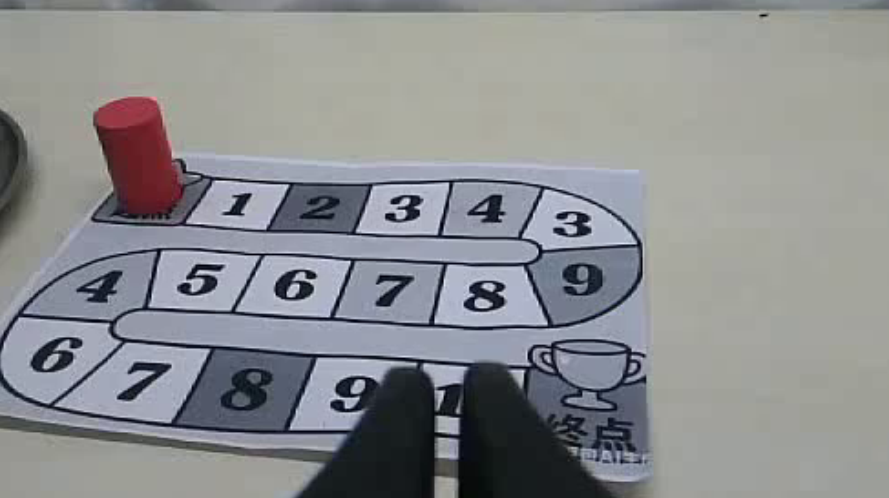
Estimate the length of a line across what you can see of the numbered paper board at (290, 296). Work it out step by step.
Real size ~ 29.5 cm
Edges: (37, 274), (644, 327)
Size in pixels = sqrt((644 - 37)**2 + (327 - 274)**2) = 609 px
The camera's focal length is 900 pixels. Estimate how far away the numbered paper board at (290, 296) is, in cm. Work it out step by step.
Distance = focal length * real size / size in pixels = 900 * 29.5 / 609 = 43.6 cm
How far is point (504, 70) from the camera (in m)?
0.614
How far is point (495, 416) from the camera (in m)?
0.099
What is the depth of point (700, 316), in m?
0.400
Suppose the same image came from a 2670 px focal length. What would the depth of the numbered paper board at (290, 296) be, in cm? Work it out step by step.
Distance = focal length * real size / size in pixels = 2670 * 29.5 / 609 = 129.3 cm
